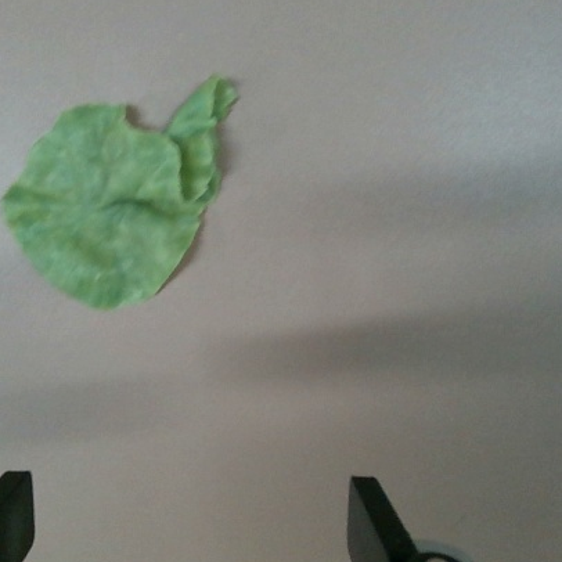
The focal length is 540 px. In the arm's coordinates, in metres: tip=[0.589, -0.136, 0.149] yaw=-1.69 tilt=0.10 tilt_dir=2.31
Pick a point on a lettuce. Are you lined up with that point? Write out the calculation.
Lettuce: pixel (111, 211)
Where the gripper would land: (225, 361)
Gap right in the picture ≈ -0.063 m
Gap up in the picture ≈ 0.089 m
Picture right, in the arm's axes = (cos(yaw), sin(yaw)) = (cos(-1.69), sin(-1.69)) = (-0.119, -0.993)
Picture up, in the arm's axes = (-sin(yaw), cos(yaw)) = (0.993, -0.119)
Move = gap right × picture right + gap up × picture up = -0.063 × (-0.119, -0.993) + 0.089 × (0.993, -0.119) = (0.096, 0.052) m
Target = tip + move = (0.589, -0.136) + (0.096, 0.052) = (0.685, -0.084) m
Length of the move = √(0.096² + 0.052²) = 0.109 m
Lined up (within 0.02 m)? 0.109 ≥ 0.02, so no
